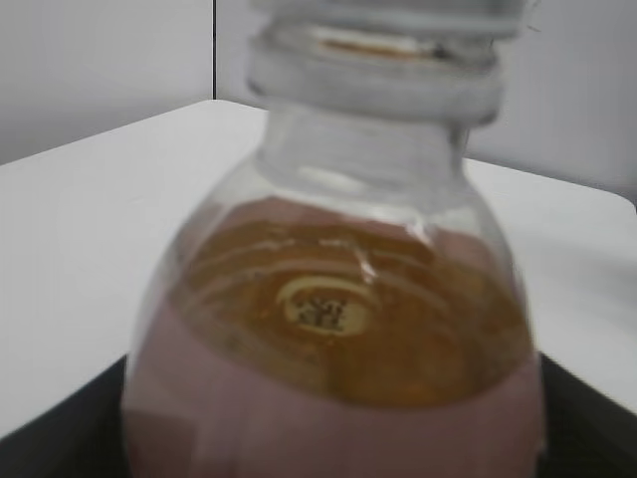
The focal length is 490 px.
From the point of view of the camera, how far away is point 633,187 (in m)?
0.58

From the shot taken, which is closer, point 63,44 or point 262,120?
point 63,44

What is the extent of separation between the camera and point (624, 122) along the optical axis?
0.56 metres

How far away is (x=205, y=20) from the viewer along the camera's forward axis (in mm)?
703

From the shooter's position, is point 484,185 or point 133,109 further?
point 133,109

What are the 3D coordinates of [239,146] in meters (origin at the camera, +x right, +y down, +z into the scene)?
(-0.094, -0.090, 0.581)

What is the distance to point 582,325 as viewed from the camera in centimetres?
34.6

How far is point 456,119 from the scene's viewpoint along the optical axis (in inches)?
24.27

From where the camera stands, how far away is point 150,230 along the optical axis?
39.5 centimetres

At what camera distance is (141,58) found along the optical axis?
637 mm

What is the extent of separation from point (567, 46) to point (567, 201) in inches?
6.91

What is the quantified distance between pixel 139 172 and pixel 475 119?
1.333 feet

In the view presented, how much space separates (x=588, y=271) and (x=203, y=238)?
31.9 centimetres

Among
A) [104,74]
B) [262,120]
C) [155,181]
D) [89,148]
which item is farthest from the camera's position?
[262,120]

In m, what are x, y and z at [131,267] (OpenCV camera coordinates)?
(-0.133, 0.032, 0.350)

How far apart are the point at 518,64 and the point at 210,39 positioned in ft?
1.40

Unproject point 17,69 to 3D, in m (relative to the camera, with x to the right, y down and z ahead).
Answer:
(-0.311, -0.159, 0.511)

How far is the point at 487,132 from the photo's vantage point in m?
0.63

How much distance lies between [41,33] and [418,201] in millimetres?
434

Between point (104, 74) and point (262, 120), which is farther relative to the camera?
point (262, 120)

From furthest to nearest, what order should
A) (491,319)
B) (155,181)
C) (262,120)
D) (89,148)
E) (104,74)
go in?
(262,120) > (104,74) > (89,148) > (155,181) > (491,319)

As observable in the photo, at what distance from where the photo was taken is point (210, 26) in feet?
2.34

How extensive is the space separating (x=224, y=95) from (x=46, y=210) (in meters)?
0.41
